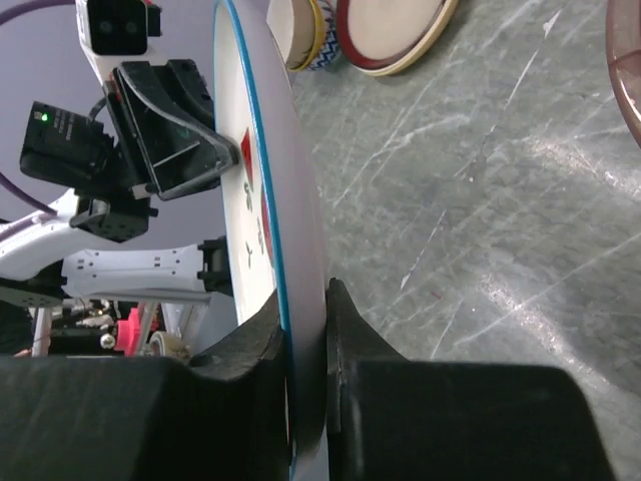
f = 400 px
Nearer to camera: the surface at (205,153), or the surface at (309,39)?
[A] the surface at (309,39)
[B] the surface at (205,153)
[B] the surface at (205,153)

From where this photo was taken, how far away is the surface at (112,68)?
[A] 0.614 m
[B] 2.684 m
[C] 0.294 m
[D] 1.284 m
[C] 0.294 m

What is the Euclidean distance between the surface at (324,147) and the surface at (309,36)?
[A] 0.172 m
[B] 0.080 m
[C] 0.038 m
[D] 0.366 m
[A] 0.172 m

